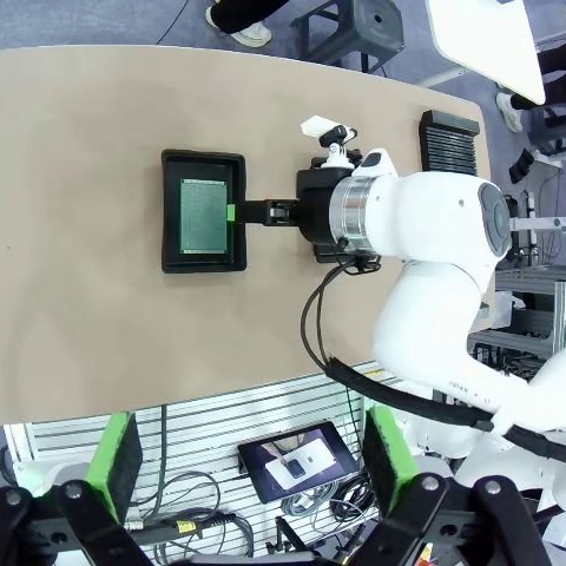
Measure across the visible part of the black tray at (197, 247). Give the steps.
Physical size ~ 19.0 cm
Edges: (203, 152), (203, 271)
Size in the image = 271 - 152 = 119 px
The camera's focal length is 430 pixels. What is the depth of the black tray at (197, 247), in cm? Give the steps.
Depth = focal length * physical size / size in the image = 430 * 19.0 / 119 = 68.7 cm
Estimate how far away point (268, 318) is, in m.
0.742
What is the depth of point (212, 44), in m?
1.521
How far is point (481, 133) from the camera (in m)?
0.945
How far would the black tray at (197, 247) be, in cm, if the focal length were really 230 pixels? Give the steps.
Depth = focal length * physical size / size in the image = 230 * 19.0 / 119 = 36.7 cm
